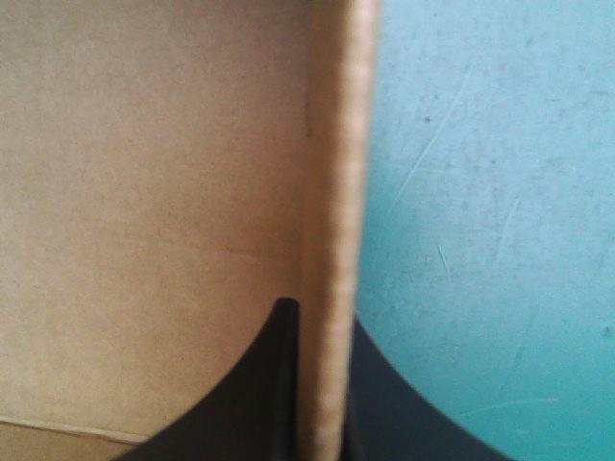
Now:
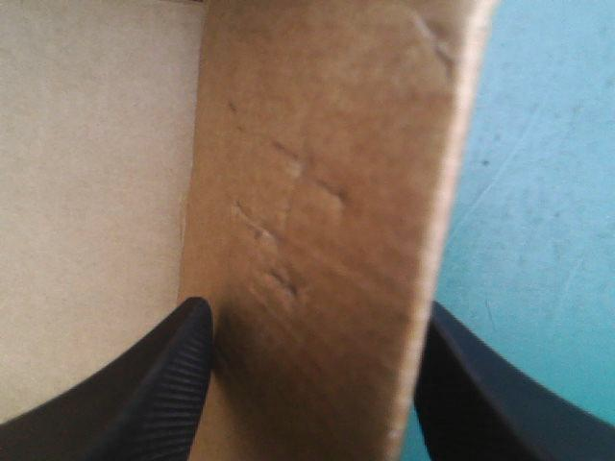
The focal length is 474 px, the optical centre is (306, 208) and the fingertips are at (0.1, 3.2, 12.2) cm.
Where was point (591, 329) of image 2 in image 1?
[531, 262]
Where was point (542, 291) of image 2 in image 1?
[485, 231]
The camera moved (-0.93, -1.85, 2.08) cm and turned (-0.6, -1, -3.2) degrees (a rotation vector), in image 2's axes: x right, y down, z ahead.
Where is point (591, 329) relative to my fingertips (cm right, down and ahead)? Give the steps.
Same point in image 1: (531, 262)
Lens distortion: small
Without the rotation = (531, 262) rotated by (0.6, 1, 3.2) degrees = (538, 270)
Disparity in y = 270 - 329 = -59 px
Pixels from centre = 270 - 208 = 62 px
Depth = (focal length · move down - pixels from centre · move ahead) / disparity = (474 · (-1.85) - 62 · 2.08) / (-59) = (-876.9 - 128.96) / (-59) = -1005.86 / (-59) = 17.0 cm
Right of the camera = (x - centre x) · depth / focal length = (591 - 306) · 17.0 / 474 = 10.2 cm
Down from the camera = (y - centre y) · depth / focal length = (329 - 208) · 17.0 / 474 = 4.3 cm
From the fingertips = (right, down, depth) - fingertips = (10.2, 4.3, 17.0) - (0.1, 3.2, 12.2) = (10.1, 1.1, 4.8) cm
If I closed now, would that point be between the fingertips? no
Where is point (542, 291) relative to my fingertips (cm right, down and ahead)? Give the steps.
Same point in image 1: (485, 231)
Lens distortion: small
Without the rotation = (485, 231) rotated by (0.6, 1, 3.2) degrees = (493, 236)
Disparity in y = 236 - 291 = -55 px
Pixels from centre = 236 - 208 = 28 px
Depth = (focal length · move down - pixels from centre · move ahead) / disparity = (474 · (-1.85) - 28 · 2.08) / (-55) = (-876.9 - 58.24) / (-55) = -935.14 / (-55) = 17.0 cm
Right of the camera = (x - centre x) · depth / focal length = (542 - 306) · 17.0 / 474 = 8.5 cm
Down from the camera = (y - centre y) · depth / focal length = (291 - 208) · 17.0 / 474 = 3.0 cm
From the fingertips = (right, down, depth) - fingertips = (8.5, 3.0, 17.0) - (0.1, 3.2, 12.2) = (8.4, -0.2, 4.8) cm
If I closed now, would that point be between the fingertips? no
